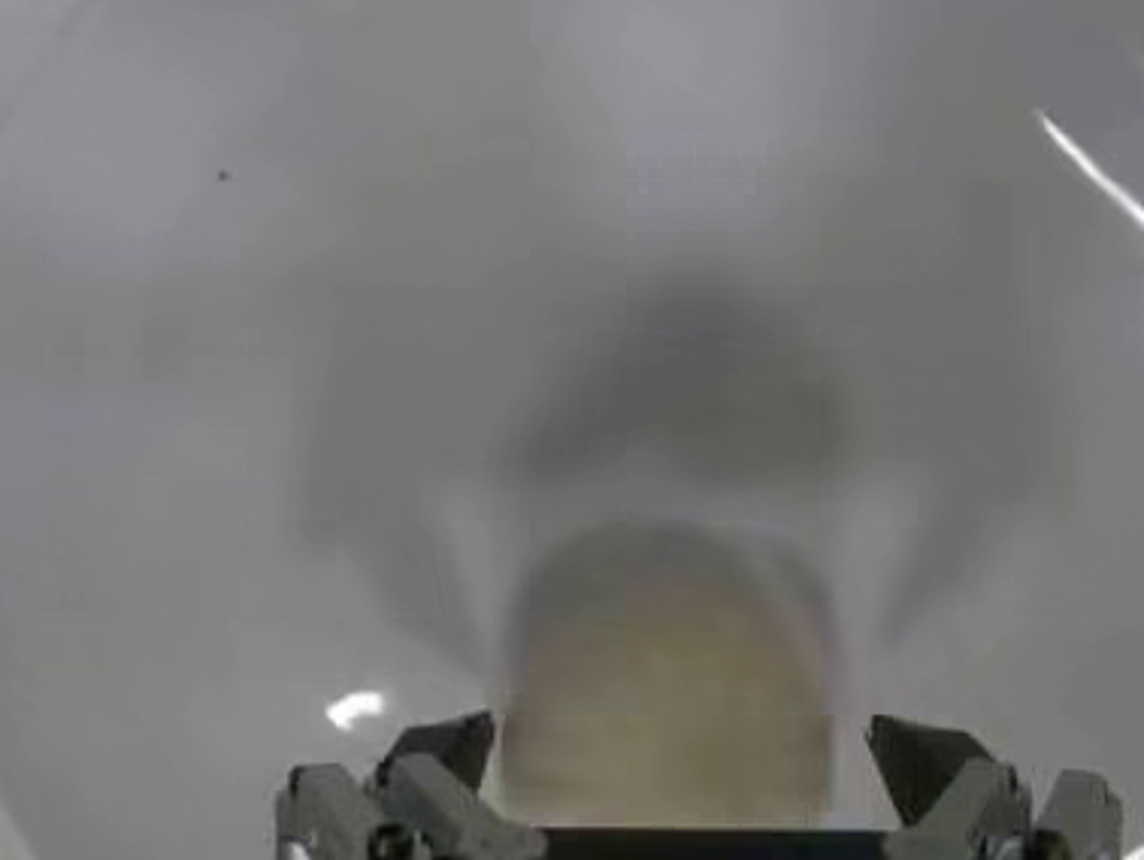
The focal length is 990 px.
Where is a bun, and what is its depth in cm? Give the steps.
Location: (664, 673)
Opposite edges: (512, 676), (824, 676)
Apparent size = 824 − 512 = 312 px
True size ≈ 7.7 cm
Depth = focal length × true size ÷ apparent size = 990 × 7.7 ÷ 312 = 24.4 cm
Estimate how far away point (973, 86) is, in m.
0.244
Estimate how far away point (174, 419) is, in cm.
23.1
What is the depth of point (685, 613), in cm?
24.6
